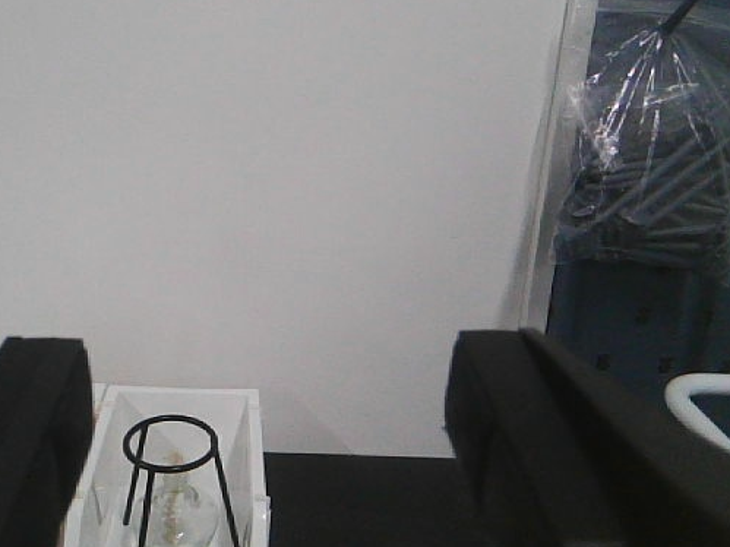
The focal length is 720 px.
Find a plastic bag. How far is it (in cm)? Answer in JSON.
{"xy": [648, 199], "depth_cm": 69.1}
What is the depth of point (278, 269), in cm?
78.8
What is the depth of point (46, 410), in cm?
9.4
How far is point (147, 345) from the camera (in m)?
0.81
